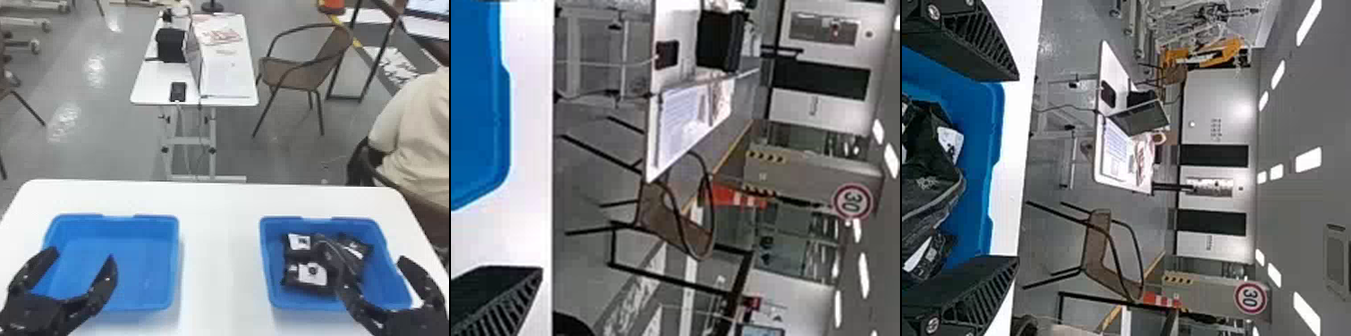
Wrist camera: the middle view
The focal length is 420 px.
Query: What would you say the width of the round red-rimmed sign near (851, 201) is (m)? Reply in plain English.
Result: 0.5 m wide.
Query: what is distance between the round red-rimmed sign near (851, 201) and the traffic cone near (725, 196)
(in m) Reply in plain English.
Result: Around 1.5 m.
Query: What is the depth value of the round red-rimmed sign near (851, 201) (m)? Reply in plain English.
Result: It's roughly 4.9 m from the lens.
